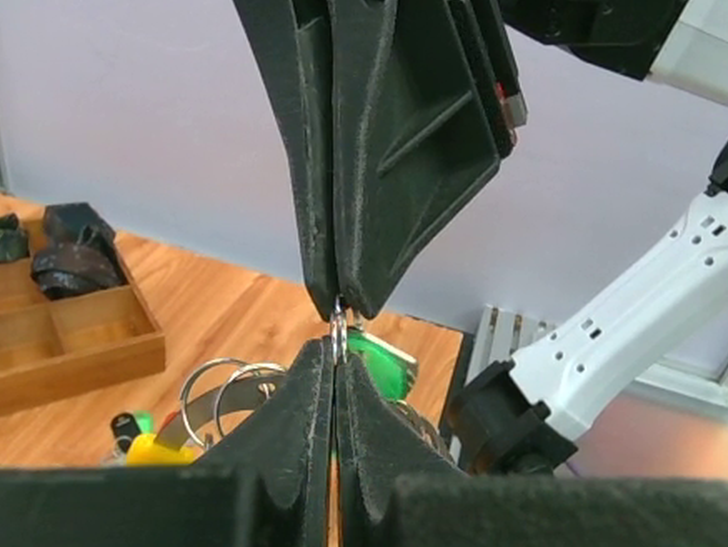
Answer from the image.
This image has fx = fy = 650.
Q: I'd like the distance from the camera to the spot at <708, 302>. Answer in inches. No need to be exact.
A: About 17 in.
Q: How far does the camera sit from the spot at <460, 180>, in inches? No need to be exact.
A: About 8 in.
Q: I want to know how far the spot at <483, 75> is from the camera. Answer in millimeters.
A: About 190 mm.
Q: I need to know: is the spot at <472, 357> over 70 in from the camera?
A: Nope.
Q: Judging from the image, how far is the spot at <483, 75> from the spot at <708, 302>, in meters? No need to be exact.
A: About 0.33 m.
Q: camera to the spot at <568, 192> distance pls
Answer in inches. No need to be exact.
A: About 29 in.
